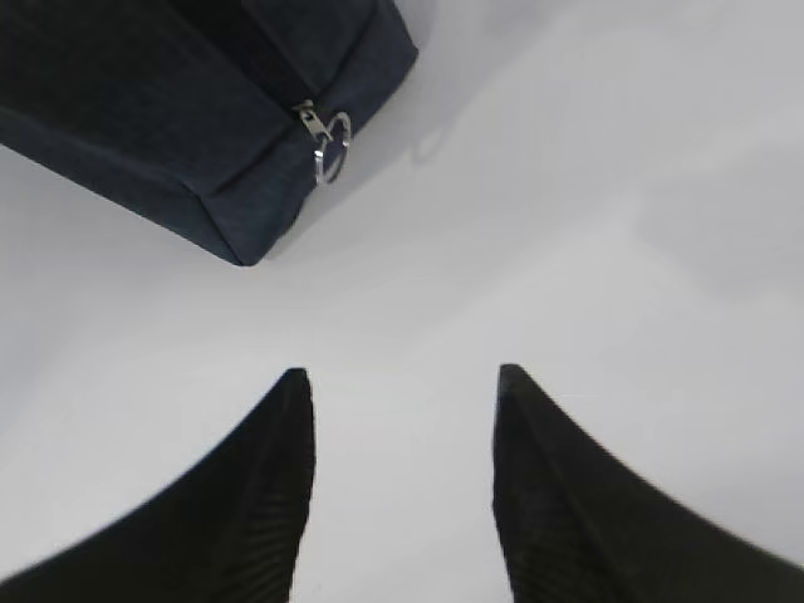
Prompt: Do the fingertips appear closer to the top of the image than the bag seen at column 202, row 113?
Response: No.

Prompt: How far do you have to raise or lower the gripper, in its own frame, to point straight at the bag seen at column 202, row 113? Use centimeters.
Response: It's 4.0 centimeters up.

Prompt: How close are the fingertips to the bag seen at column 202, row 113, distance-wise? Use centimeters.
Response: The gap is 12.1 centimeters.

